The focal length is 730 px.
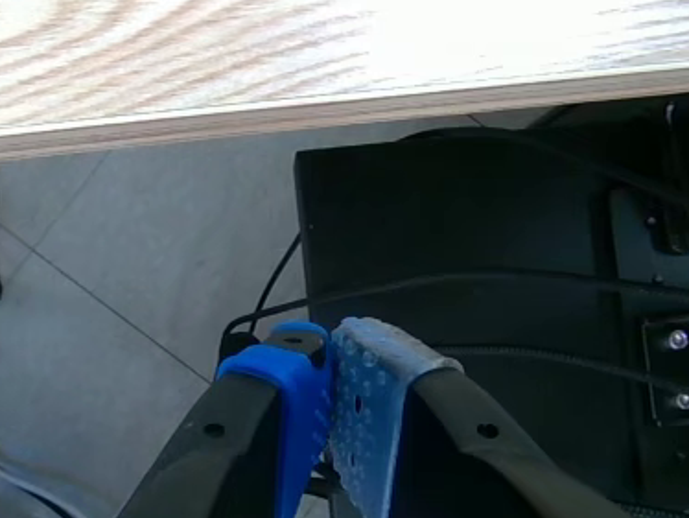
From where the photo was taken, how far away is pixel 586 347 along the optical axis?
388 millimetres

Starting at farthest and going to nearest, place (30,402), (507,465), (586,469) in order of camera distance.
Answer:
(30,402) > (586,469) > (507,465)

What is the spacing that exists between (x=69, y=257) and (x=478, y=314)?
609 mm

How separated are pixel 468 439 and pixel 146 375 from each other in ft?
2.623

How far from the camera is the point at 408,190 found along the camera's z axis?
15.25 inches

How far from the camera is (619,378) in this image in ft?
1.271

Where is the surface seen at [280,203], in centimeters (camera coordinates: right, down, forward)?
(-7.8, -6.5, 88.0)

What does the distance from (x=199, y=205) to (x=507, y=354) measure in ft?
1.845

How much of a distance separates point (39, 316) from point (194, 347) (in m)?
0.189

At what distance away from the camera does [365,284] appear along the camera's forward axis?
0.377m

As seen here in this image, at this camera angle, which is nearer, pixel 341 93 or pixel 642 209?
pixel 341 93

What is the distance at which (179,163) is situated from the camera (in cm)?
87.2

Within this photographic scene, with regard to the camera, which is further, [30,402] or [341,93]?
[30,402]

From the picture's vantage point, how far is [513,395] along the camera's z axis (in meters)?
0.381

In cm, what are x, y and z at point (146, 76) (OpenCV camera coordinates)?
(-4.0, -3.7, 14.6)

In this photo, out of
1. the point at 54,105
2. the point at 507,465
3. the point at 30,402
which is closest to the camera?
the point at 507,465

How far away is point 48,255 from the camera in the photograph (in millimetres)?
841

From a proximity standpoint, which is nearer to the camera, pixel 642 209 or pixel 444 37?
pixel 444 37

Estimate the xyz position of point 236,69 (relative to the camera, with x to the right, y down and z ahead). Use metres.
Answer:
(-0.022, -0.038, 0.148)

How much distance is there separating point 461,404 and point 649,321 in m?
0.320

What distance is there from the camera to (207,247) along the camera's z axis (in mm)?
863

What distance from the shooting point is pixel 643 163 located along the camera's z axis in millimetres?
402
